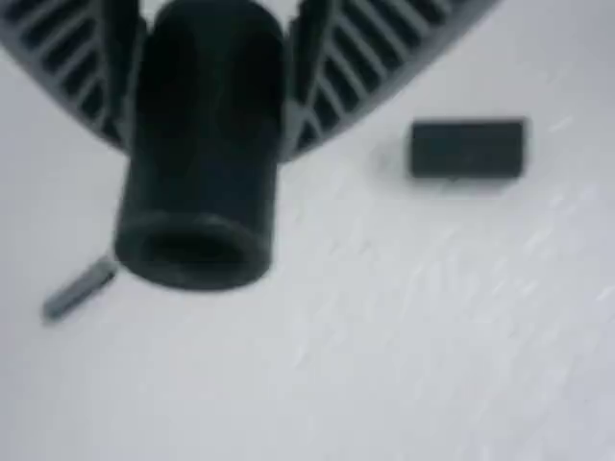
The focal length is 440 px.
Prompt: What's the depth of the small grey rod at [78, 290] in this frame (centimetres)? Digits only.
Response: 25.4

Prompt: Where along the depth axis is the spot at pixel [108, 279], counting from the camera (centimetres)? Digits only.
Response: 25.7

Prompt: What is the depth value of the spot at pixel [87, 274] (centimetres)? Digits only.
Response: 25.5

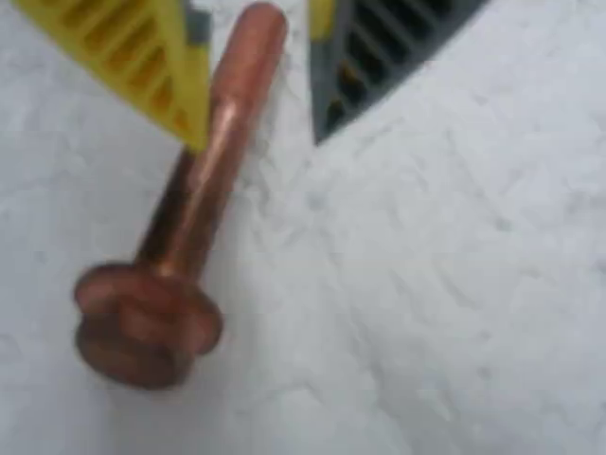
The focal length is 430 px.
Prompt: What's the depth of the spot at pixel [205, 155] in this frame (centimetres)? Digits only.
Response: 10.9

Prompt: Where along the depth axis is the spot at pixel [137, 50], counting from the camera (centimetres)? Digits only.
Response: 7.2

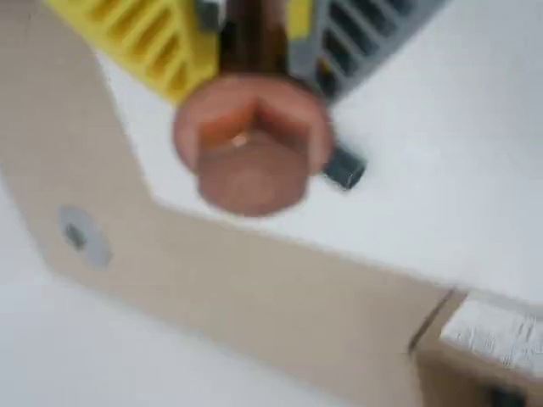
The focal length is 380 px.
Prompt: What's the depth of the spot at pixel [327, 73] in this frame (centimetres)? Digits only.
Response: 8.2

